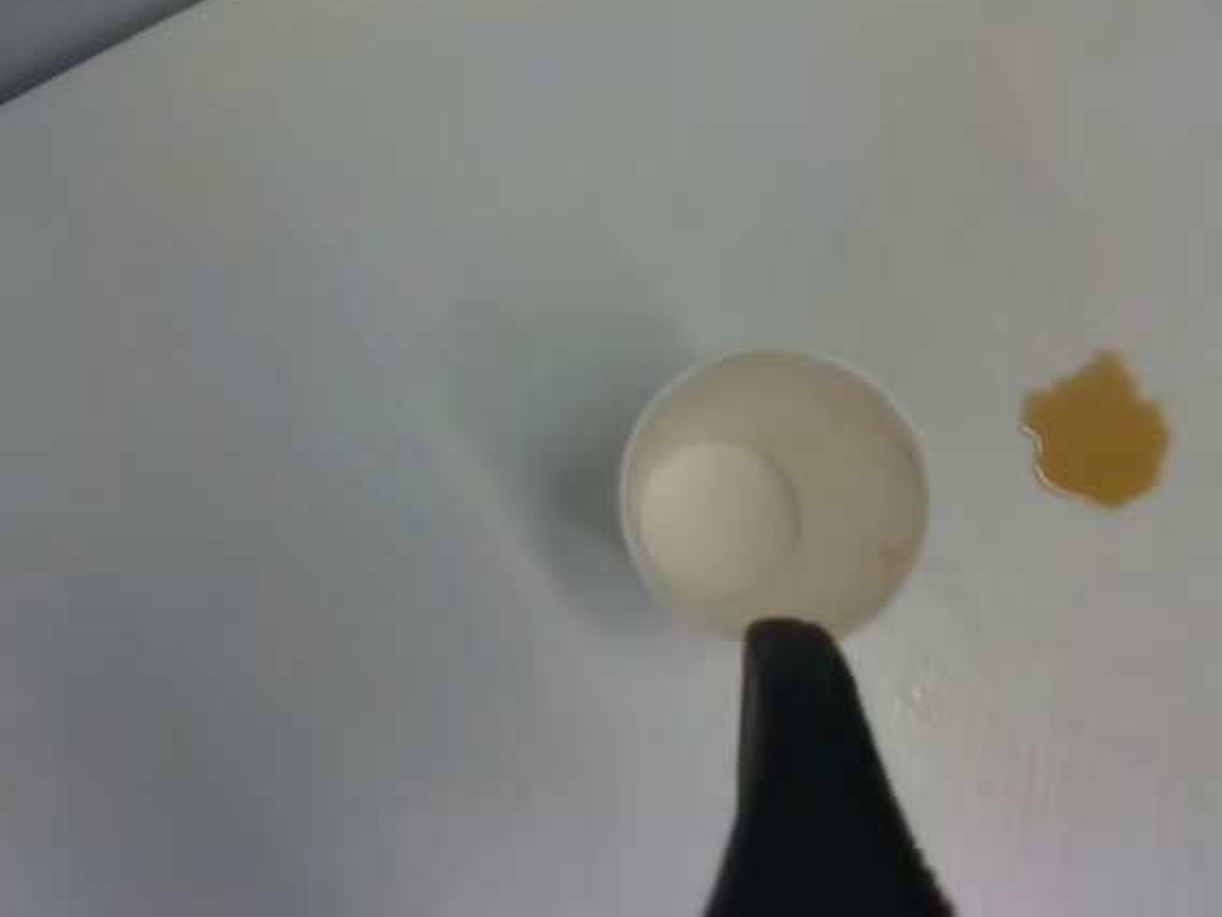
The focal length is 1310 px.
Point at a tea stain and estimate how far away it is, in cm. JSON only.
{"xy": [1100, 433], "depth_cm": 49.1}
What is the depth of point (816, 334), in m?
0.495
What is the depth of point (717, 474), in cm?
47.3
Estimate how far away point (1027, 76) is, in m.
0.511
